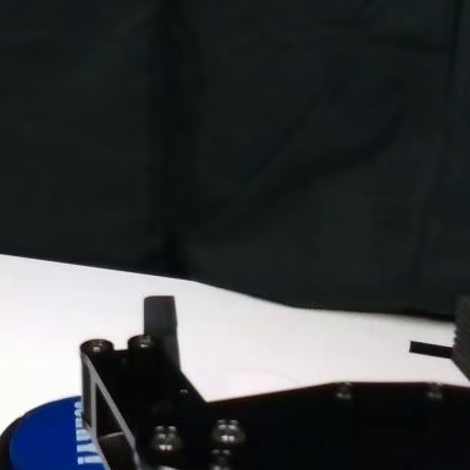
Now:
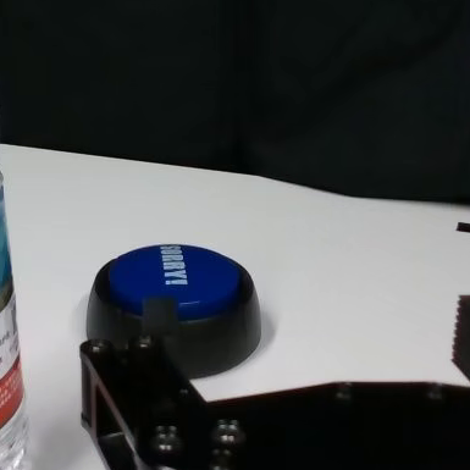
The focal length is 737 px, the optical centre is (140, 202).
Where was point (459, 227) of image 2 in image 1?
[412, 347]
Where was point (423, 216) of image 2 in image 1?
[371, 333]
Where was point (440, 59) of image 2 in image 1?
[384, 163]
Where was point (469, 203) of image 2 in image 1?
[420, 316]
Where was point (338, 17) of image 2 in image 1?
[275, 115]
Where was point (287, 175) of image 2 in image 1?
[223, 281]
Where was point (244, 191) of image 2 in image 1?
[176, 300]
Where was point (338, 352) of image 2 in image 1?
out of view
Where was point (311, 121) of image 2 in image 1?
[248, 224]
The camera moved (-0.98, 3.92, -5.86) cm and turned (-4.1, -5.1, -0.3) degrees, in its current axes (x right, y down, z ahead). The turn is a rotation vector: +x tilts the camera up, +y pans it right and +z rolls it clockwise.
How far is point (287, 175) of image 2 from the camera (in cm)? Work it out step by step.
Match in image 1: (223, 281)
Lens distortion: small
With the camera's turn undone = (223, 281) rotated by (4.1, 5.1, 0.3) degrees = (289, 229)
Disparity in y = 229 - 175 = 54 px
Pixels from centre = 229 - 202 = 27 px
Depth = (focal length * move down - pixels from centre * move ahead) / disparity = (737 * 3.92 - 27 * (-5.86)) / 54 = (2889.04 - (-158.22)) / 54 = 3047.26 / 54 = 56.4 cm
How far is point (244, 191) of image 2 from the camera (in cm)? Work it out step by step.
Match in image 1: (176, 300)
Lens distortion: small
With the camera's turn undone = (176, 300) rotated by (4.1, 5.1, 0.3) degrees = (241, 248)
Disparity in y = 248 - 191 = 57 px
Pixels from centre = 248 - 202 = 46 px
Depth = (focal length * move down - pixels from centre * move ahead) / disparity = (737 * 3.92 - 46 * (-5.86)) / 57 = (2889.04 - (-269.56)) / 57 = 3158.6 / 57 = 55.4 cm
